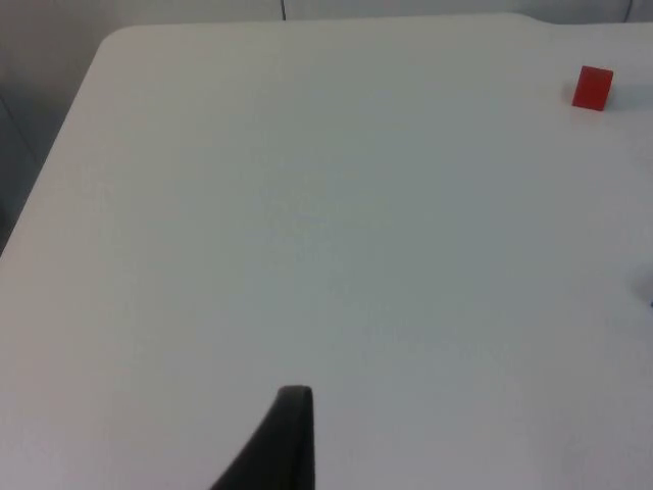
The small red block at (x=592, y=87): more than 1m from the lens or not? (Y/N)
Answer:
N
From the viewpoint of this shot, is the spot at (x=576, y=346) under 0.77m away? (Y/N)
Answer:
Y
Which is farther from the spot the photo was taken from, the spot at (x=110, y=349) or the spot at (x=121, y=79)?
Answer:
The spot at (x=121, y=79)
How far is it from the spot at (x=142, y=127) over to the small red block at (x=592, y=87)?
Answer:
Roughly 0.433m
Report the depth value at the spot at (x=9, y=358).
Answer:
Roughly 0.461m
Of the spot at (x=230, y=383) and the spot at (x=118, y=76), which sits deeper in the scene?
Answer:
The spot at (x=118, y=76)
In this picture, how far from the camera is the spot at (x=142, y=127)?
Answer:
Roughly 0.625m
